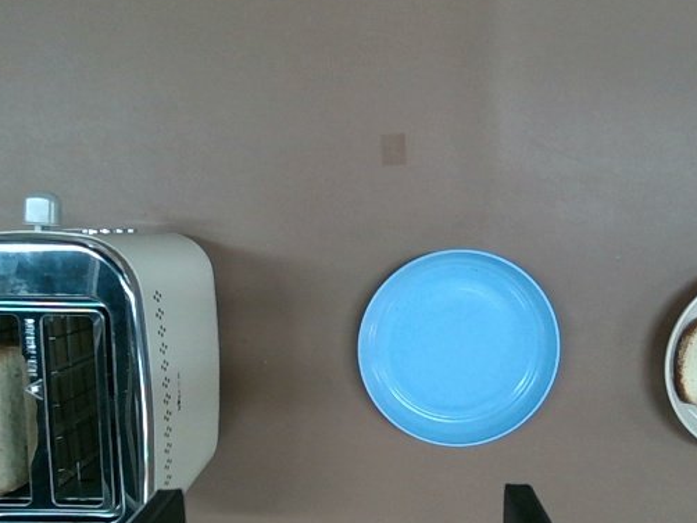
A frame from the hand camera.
Need the farther of the surface at (397, 271) and the surface at (129, 459) from the camera.
the surface at (397, 271)
Work out how far the surface at (92, 318) is from the surface at (668, 504).
58.4 cm
Check: the surface at (324, 454) nearer than 100 cm to camera? (Y/N)
Y
